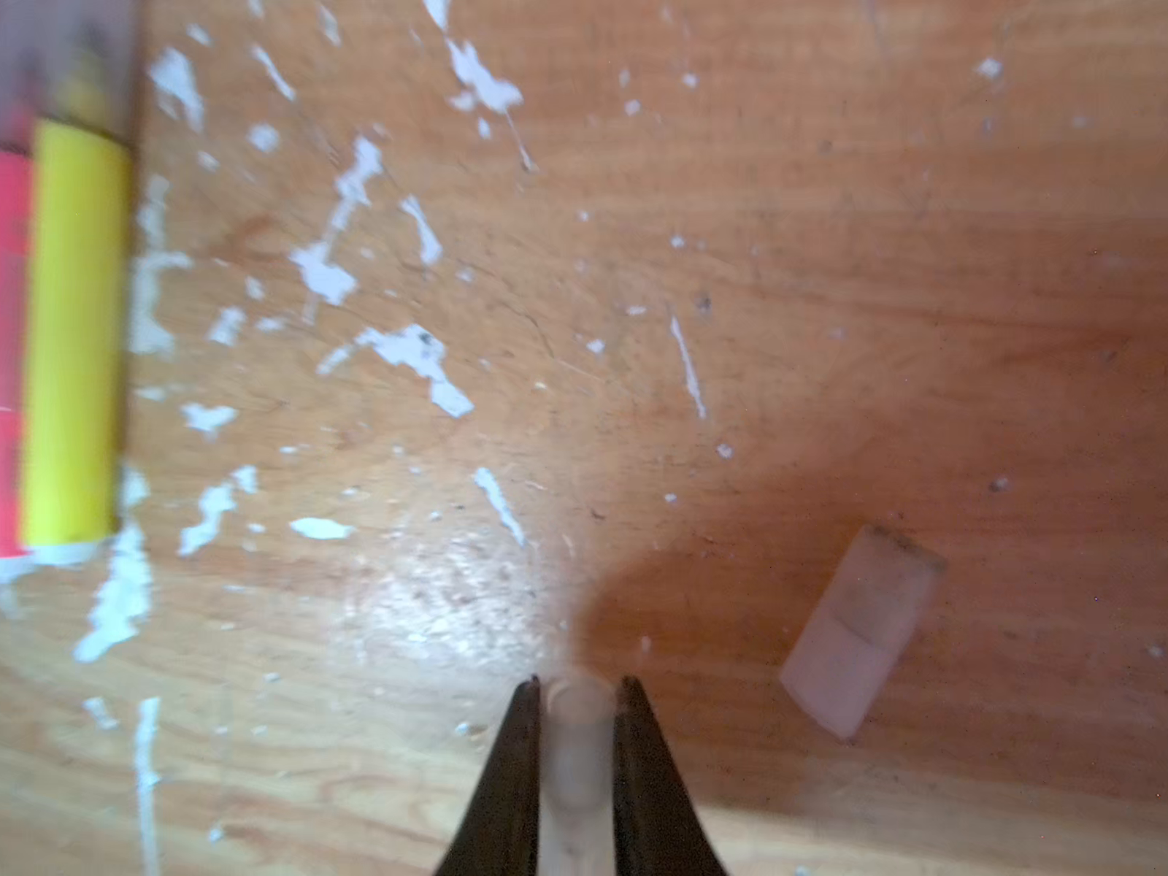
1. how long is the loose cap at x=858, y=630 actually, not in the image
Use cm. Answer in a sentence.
The physical length of the loose cap at x=858, y=630 comes to roughly 4.0 centimeters.
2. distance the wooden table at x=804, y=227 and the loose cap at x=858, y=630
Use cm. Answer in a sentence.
A straight line from the wooden table at x=804, y=227 to the loose cap at x=858, y=630 would be 7.8 centimeters long.
